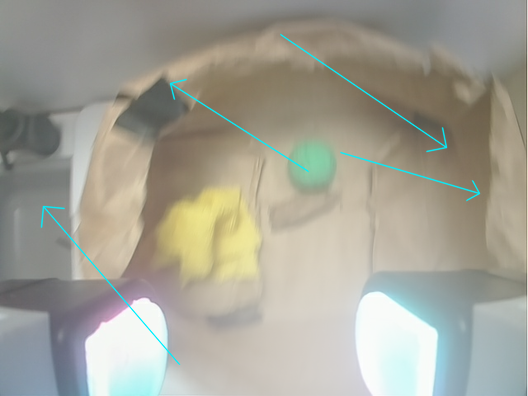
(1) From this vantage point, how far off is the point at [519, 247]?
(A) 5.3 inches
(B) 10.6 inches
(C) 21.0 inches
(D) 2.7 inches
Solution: (A) 5.3 inches
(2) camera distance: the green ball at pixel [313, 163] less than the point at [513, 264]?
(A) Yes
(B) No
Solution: (B) No
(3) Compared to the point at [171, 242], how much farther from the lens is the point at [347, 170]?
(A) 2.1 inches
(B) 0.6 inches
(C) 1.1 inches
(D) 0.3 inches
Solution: (A) 2.1 inches
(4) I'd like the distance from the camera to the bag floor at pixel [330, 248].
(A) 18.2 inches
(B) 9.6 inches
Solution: (B) 9.6 inches
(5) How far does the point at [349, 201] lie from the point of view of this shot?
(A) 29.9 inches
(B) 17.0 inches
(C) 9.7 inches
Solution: (C) 9.7 inches
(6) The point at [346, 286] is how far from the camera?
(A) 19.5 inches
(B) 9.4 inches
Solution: (B) 9.4 inches
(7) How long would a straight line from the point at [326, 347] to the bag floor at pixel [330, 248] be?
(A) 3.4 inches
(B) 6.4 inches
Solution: (A) 3.4 inches
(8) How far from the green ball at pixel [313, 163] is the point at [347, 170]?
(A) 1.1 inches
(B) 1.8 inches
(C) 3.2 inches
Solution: (B) 1.8 inches
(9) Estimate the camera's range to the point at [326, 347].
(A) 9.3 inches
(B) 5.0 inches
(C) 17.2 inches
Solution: (A) 9.3 inches
